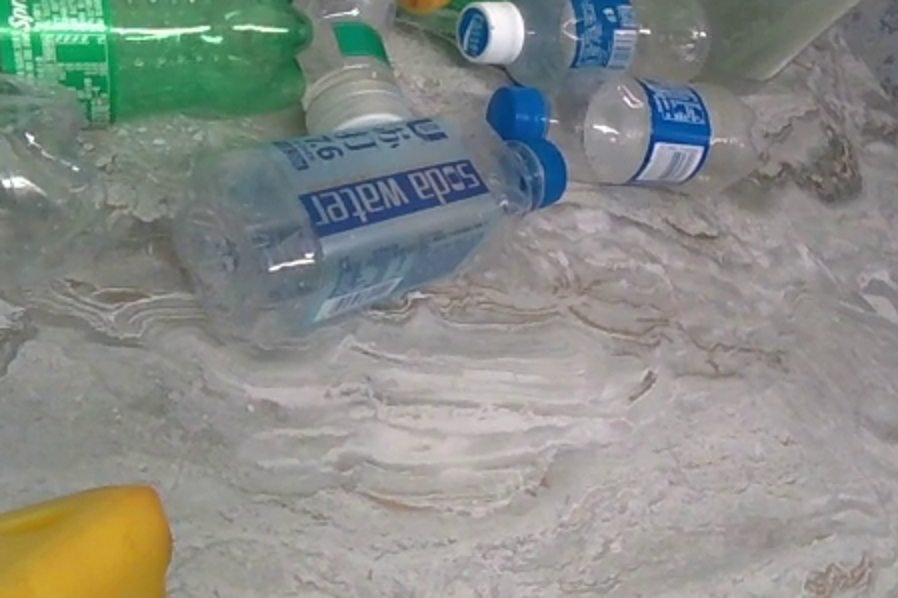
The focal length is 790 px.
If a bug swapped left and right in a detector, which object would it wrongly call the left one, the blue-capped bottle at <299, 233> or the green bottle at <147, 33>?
the blue-capped bottle
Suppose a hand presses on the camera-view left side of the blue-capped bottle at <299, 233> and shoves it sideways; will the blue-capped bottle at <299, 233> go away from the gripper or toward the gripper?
toward the gripper
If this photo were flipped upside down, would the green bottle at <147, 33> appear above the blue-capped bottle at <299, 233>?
no
